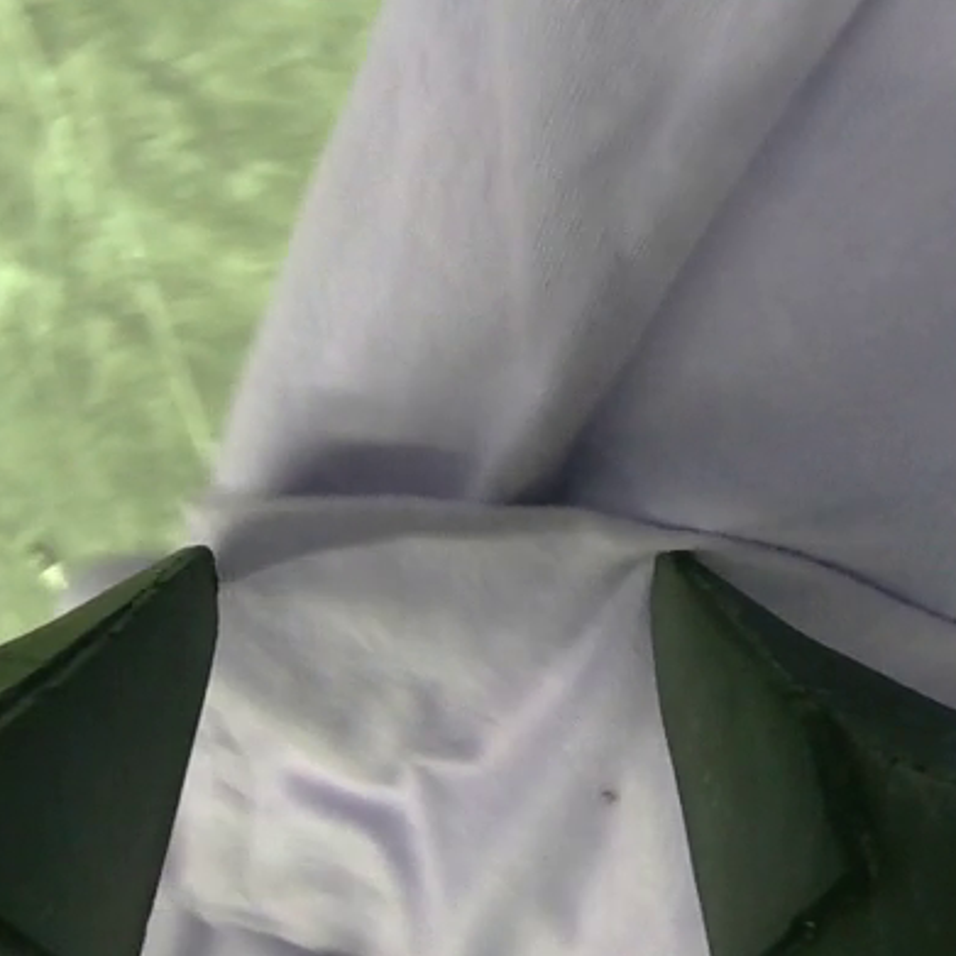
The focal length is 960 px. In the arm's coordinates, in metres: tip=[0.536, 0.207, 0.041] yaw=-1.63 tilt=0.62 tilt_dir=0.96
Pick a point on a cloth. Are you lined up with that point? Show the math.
Cloth: at (764, 221)
Where the gripper would land, going straight down: (452, 544)
Offset right in the picture ≈ 0.038 m
Offset up in the picture ≈ 0.057 m
Picture right, in the arm's axes = (cos(yaw), sin(yaw)) = (cos(-1.63), sin(-1.63)) = (-0.059, -0.998)
Picture up, in the arm's axes = (-sin(yaw), cos(yaw)) = (0.998, -0.059)
Move = offset right · picture right + offset up · picture up = 0.038 · (-0.059, -0.998) + 0.057 · (0.998, -0.059) = (0.055, -0.041) m
New position = tip + move = (0.536, 0.207) + (0.055, -0.041) = (0.591, 0.166) m
Distance to move = √(0.055² + (-0.041)²) = 0.069 m
Lined up (within 0.02 m)? 0.069 ≥ 0.02, so no
